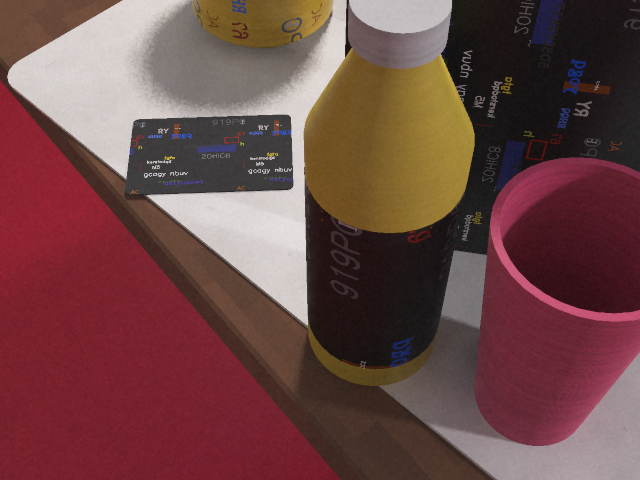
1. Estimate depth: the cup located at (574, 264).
34.4 centimeters
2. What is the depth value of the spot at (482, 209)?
39.8 centimeters
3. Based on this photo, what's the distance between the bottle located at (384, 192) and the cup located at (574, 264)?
10.5 centimeters
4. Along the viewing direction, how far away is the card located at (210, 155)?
46.3 centimeters
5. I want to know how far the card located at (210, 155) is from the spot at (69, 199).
118.0 centimeters
